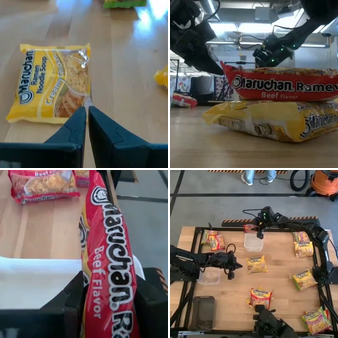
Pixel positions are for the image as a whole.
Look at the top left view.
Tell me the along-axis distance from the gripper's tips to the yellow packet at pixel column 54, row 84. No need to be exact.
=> 0.10 metres
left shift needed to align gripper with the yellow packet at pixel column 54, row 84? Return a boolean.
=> true
